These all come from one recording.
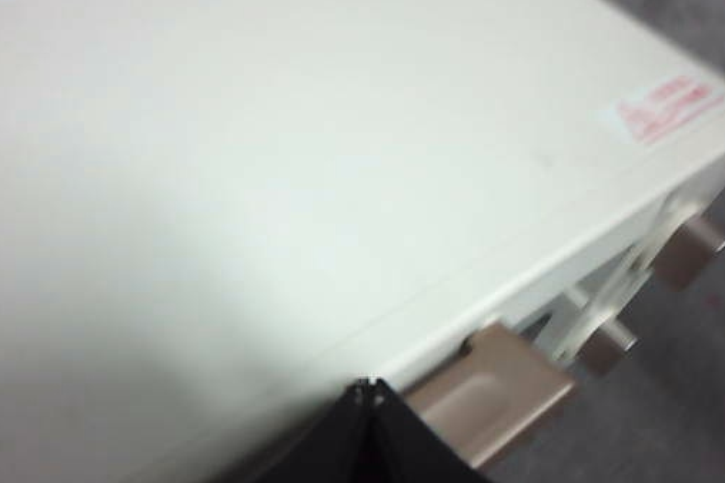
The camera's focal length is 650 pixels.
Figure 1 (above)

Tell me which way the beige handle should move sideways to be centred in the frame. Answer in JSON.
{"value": "left"}
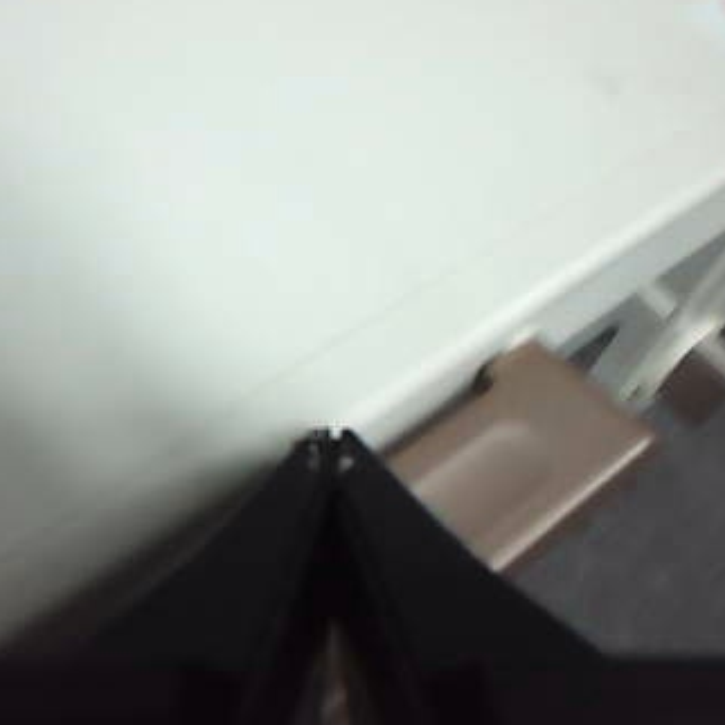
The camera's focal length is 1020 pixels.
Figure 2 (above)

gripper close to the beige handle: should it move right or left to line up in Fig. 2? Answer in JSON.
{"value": "right"}
